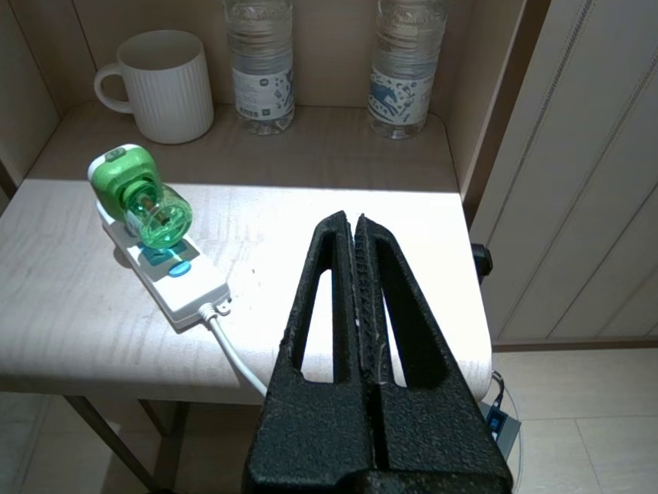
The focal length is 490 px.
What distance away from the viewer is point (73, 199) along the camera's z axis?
20.58 inches

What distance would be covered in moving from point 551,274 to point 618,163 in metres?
0.268

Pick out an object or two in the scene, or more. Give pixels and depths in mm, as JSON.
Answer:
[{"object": "strip", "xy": [184, 285], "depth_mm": 421}]

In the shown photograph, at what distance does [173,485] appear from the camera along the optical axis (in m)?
1.033

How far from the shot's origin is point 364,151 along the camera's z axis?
576mm

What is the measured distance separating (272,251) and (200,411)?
30.68 inches

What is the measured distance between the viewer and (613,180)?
25.81 inches

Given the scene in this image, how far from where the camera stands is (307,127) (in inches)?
23.61

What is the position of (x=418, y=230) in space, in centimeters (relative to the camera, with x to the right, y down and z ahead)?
(9.0, -1.7, 50.4)

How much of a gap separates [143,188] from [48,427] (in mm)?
950

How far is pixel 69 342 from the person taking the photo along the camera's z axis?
417mm

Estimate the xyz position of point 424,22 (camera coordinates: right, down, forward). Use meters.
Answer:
(0.093, -0.222, 0.493)

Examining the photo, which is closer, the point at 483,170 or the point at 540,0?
the point at 540,0

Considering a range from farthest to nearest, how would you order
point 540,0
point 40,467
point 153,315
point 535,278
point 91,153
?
point 40,467 > point 535,278 > point 91,153 > point 153,315 > point 540,0

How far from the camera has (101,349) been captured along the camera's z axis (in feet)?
1.367

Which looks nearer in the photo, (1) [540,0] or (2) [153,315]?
(1) [540,0]

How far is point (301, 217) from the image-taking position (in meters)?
0.508

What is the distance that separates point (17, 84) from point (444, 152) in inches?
19.18
